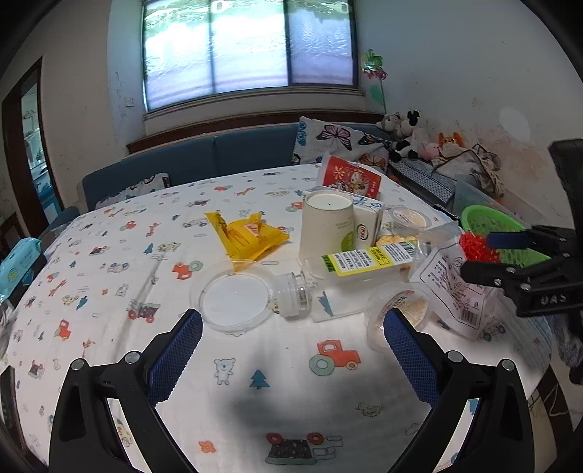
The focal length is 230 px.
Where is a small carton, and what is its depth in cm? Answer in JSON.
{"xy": [369, 209], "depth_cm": 25.5}
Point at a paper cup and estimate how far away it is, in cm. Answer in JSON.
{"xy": [328, 212], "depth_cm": 21.6}
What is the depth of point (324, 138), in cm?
115.2
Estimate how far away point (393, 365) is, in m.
0.163
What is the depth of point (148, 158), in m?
1.108
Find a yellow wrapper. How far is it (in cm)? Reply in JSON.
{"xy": [246, 238], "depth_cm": 28.3}
